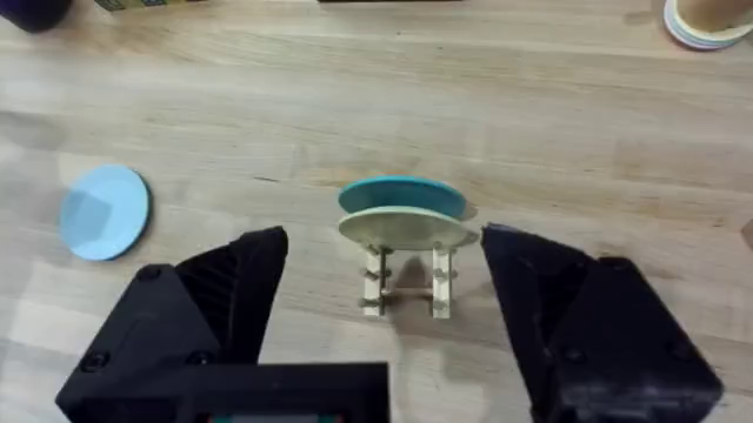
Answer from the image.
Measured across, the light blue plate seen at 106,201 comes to 116 millimeters.
